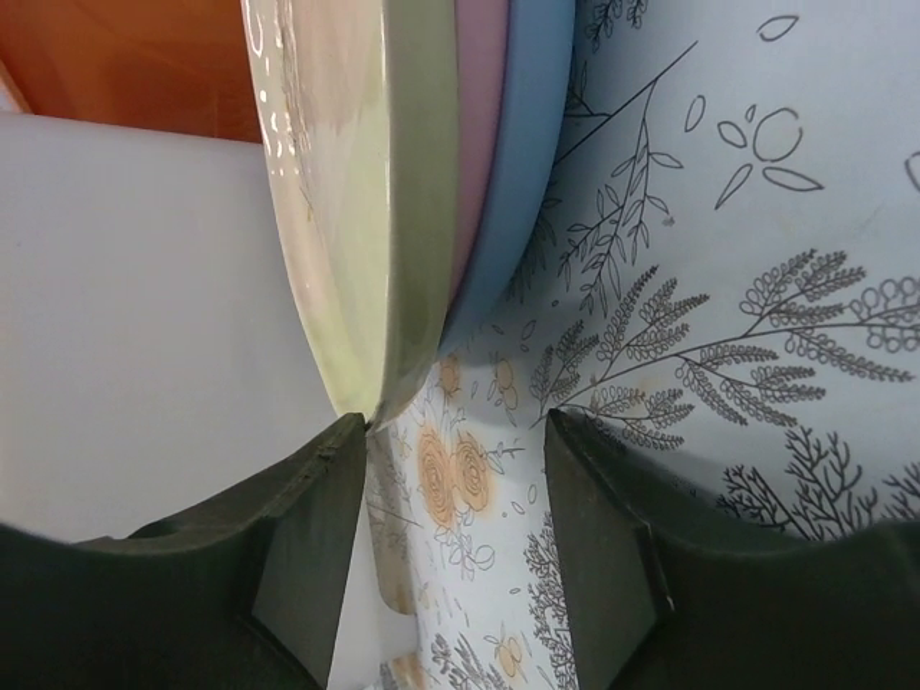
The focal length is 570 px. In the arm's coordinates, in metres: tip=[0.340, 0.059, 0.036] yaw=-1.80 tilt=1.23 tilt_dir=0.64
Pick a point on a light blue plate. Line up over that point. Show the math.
Light blue plate: at (541, 25)
Going straight down, the gripper lands at: (455, 423)
Error right in the picture ≈ 0.033 m
Error up in the picture ≈ 0.087 m
Picture right, in the arm's axes = (cos(yaw), sin(yaw)) = (cos(-1.80), sin(-1.80)) = (-0.227, -0.974)
Picture up, in the arm's axes = (-sin(yaw), cos(yaw)) = (0.974, -0.227)
Move = error right · picture right + error up · picture up = 0.033 · (-0.227, -0.974) + 0.087 · (0.974, -0.227) = (0.077, -0.052) m
Goal = tip + move = (0.340, 0.059) + (0.077, -0.052) = (0.417, 0.007) m
Distance to move = √(0.077² + (-0.052)²) = 0.093 m
Lined up before the move (within 0.02 m)? 0.093 ≥ 0.02, so no
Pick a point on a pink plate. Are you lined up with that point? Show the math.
Pink plate: at (480, 114)
Going straight down, the gripper lands at: (455, 423)
Error right in the picture ≈ 0.034 m
Error up in the picture ≈ 0.071 m
Picture right, in the arm's axes = (cos(yaw), sin(yaw)) = (cos(-1.80), sin(-1.80)) = (-0.227, -0.974)
Picture up, in the arm's axes = (-sin(yaw), cos(yaw)) = (0.974, -0.227)
Move = error right · picture right + error up · picture up = 0.034 · (-0.227, -0.974) + 0.071 · (0.974, -0.227) = (0.061, -0.049) m
Goal = tip + move = (0.340, 0.059) + (0.061, -0.049) = (0.401, 0.010) m
Distance to move = √(0.061² + (-0.049)²) = 0.078 m
Lined up (within 0.02 m)? 0.078 ≥ 0.02, so no
